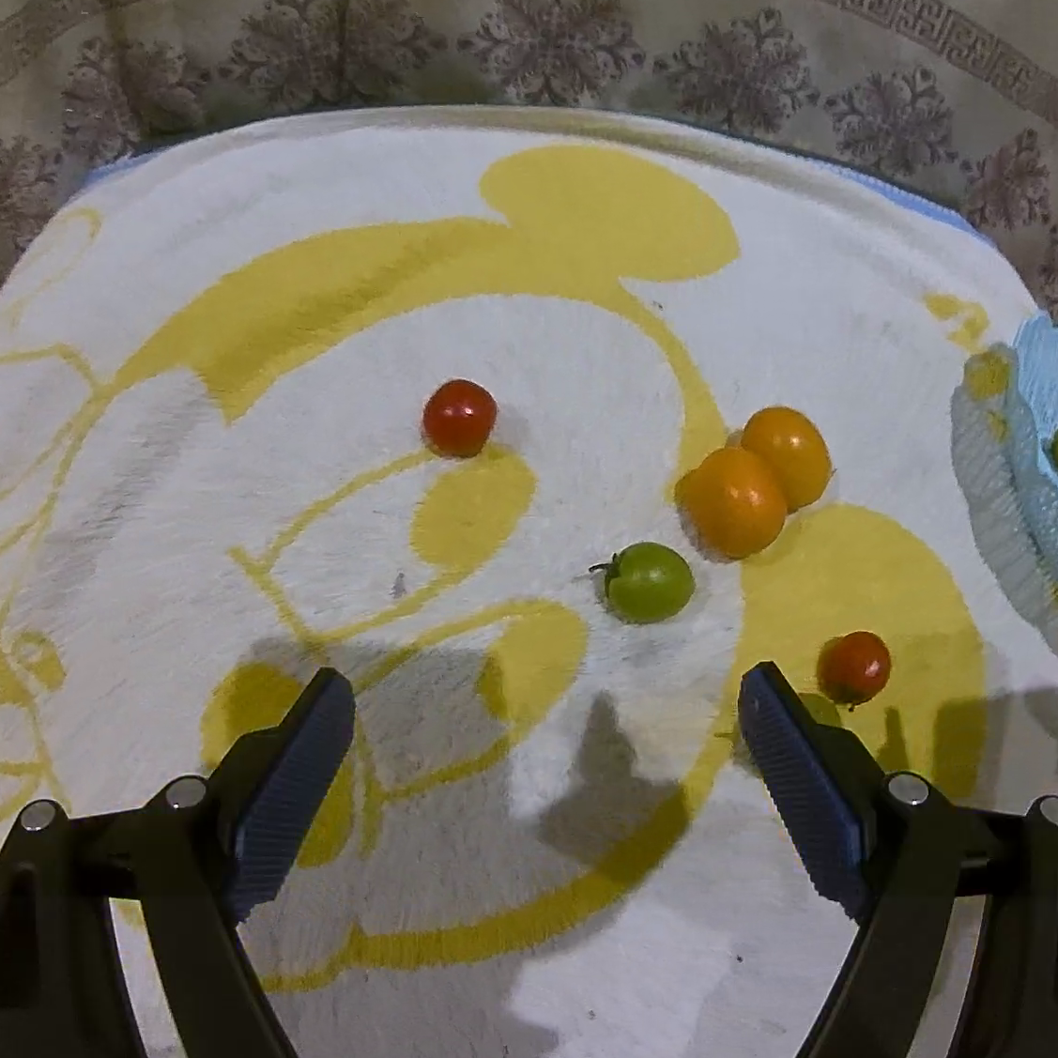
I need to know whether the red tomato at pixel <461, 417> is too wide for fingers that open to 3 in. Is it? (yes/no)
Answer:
no
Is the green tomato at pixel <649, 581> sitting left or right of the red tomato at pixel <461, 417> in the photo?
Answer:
right
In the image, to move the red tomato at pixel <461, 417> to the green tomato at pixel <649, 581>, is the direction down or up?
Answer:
down
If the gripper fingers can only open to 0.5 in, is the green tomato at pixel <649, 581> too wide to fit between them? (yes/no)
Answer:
yes
